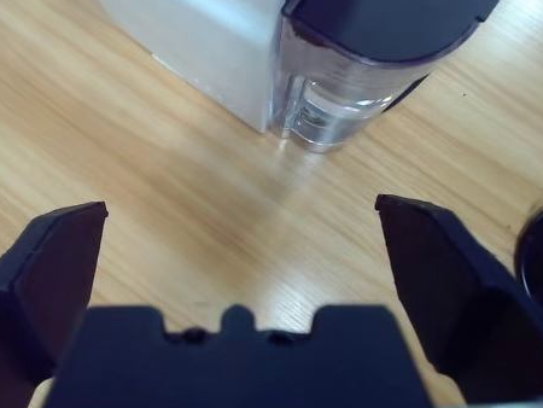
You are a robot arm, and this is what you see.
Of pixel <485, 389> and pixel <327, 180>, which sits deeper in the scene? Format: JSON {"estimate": "pixel <327, 180>"}
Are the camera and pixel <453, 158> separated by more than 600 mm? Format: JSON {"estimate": false}
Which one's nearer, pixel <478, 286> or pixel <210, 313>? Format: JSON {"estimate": "pixel <478, 286>"}
